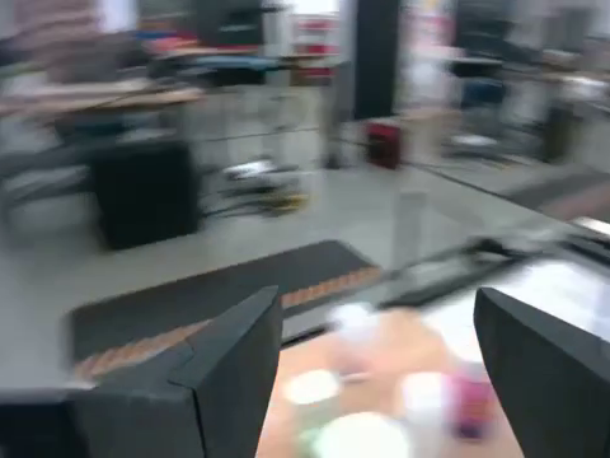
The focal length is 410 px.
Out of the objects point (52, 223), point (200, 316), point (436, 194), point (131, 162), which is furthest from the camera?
point (436, 194)

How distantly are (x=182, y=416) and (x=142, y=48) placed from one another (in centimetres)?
367.1

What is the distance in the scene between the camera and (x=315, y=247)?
2.471 m

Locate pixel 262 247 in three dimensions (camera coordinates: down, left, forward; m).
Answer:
(0.110, 0.247, 2.495)

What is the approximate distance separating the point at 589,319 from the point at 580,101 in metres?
4.178

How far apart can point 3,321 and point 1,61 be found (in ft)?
6.618

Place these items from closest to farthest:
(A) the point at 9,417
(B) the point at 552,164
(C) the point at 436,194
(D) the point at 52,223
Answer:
(A) the point at 9,417, (D) the point at 52,223, (C) the point at 436,194, (B) the point at 552,164

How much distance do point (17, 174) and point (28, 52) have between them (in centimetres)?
86.2

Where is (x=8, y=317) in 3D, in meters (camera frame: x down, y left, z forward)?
(0.397, 1.324, 1.959)

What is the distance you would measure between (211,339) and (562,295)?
60.0 cm

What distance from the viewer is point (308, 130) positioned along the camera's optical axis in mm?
4357

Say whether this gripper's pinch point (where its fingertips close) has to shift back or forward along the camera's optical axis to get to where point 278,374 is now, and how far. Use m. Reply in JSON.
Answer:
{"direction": "forward", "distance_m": 0.259}

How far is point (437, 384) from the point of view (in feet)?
0.884

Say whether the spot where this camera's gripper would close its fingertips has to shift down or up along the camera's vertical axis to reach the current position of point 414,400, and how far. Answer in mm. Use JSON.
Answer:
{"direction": "down", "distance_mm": 92}

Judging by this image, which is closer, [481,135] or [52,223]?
[52,223]

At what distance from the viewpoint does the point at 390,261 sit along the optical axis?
2.274 m

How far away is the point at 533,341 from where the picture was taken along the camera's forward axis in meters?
0.075

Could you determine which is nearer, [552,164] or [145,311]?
[145,311]

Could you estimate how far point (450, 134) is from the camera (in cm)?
440.1

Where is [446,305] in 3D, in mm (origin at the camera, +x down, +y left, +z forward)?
(101, -187, 527)

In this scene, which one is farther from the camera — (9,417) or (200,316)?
(200,316)

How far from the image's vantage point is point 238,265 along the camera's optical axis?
2.309m

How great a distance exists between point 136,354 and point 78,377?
8.07 inches

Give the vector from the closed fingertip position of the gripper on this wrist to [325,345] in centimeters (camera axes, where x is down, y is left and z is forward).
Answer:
(9.3, -0.1, 29.3)

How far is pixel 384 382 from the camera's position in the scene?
35.3 centimetres

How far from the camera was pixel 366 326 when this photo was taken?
33.1 cm

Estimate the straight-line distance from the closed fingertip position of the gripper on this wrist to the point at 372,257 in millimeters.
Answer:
2253
